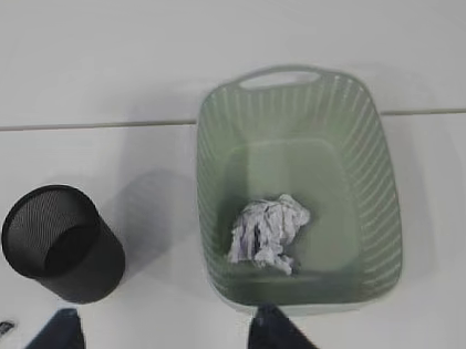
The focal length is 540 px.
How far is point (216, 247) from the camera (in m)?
0.51
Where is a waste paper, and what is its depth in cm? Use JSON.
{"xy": [267, 232], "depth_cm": 47.8}
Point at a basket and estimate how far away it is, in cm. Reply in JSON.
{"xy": [386, 207], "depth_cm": 44.3}
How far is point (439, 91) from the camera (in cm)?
54.1
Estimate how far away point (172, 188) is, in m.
0.55
